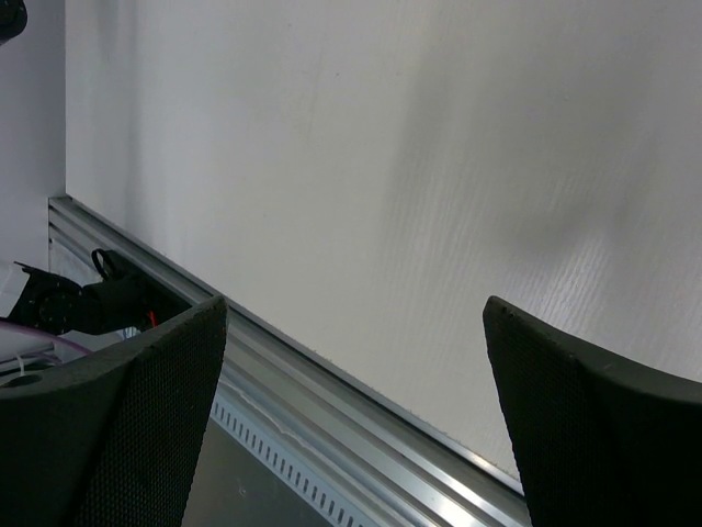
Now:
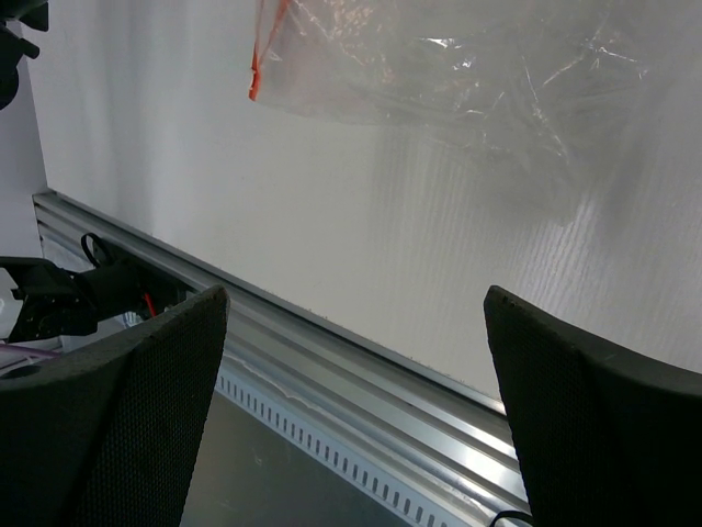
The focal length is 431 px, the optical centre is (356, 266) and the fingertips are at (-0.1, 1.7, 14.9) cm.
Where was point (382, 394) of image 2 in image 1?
[376, 442]
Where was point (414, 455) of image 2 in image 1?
[400, 505]
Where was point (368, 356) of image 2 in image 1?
[364, 401]
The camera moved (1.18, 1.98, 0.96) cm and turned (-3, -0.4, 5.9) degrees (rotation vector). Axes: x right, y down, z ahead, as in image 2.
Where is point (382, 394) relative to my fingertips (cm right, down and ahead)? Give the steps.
In image 1: (376, 442)
Lens distortion: small, but the shift is too small to rely on once the turn is undone
Depth ≈ 36.5 cm
Right of the camera = (x - centre x) * depth / focal length = (382 - 356) * 36.5 / 431 = 2.2 cm
Down from the camera = (y - centre y) * depth / focal length = (394 - 266) * 36.5 / 431 = 10.8 cm
Offset = (right, down, depth) - fingertips = (2.2, 10.8, 36.5) - (-0.1, 1.7, 14.9) = (2.3, 9.1, 21.6) cm
Would closing now pinch that exact spot? no
